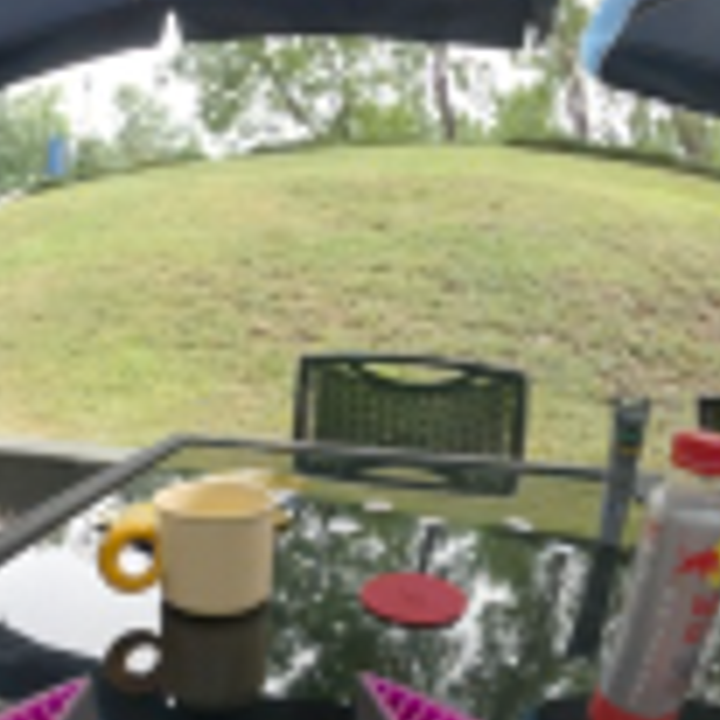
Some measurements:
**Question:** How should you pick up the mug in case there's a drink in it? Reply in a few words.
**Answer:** Keep it upright, move slowly

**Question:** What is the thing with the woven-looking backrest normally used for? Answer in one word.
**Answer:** Sitting

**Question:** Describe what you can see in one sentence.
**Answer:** A cream mug with a yellow handle, a flat red disc and a red-capped bottle are on a reflective outdoor table, with a dark chair, a grassy slope and trees beyond.

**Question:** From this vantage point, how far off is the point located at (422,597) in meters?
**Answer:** The z-distance from the camera to the point located at (422,597) is 0.47 m.

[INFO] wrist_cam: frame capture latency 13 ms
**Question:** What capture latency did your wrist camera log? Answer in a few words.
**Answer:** 13 ms

